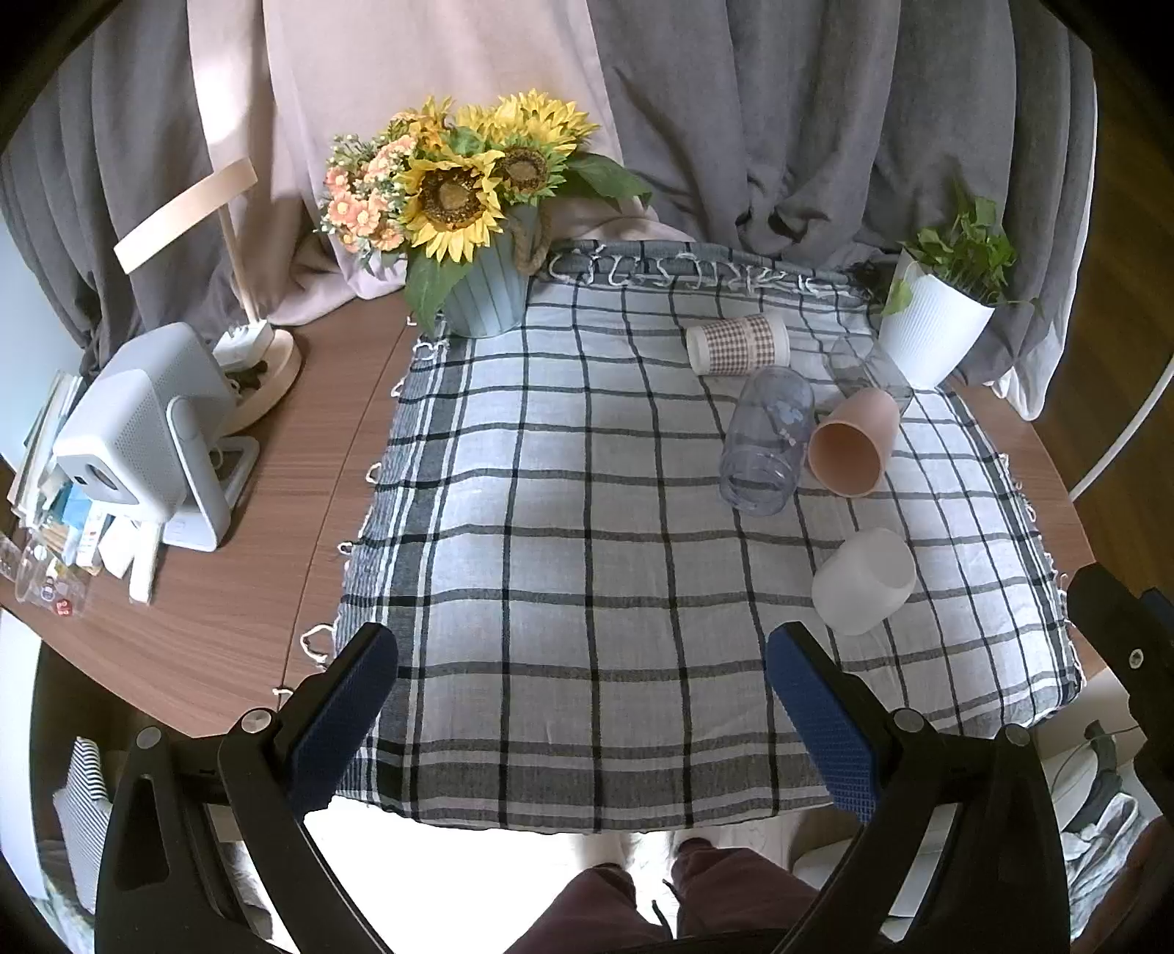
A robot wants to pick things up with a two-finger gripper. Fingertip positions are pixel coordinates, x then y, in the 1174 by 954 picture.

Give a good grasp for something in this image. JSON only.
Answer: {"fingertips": [[830, 537], [897, 627]]}

